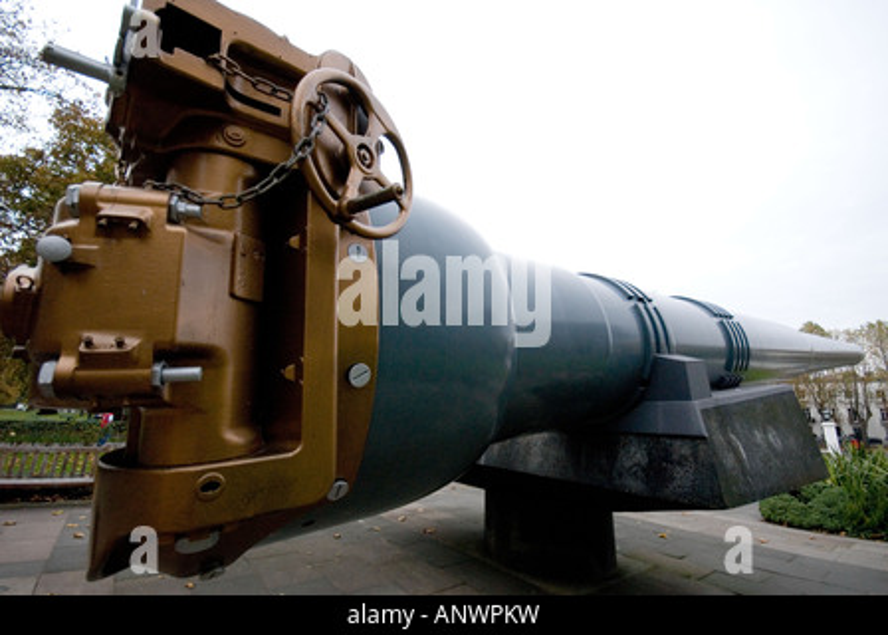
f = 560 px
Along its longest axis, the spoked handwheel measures 0.44 metres.
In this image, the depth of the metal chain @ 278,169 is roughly 1.28 metres.
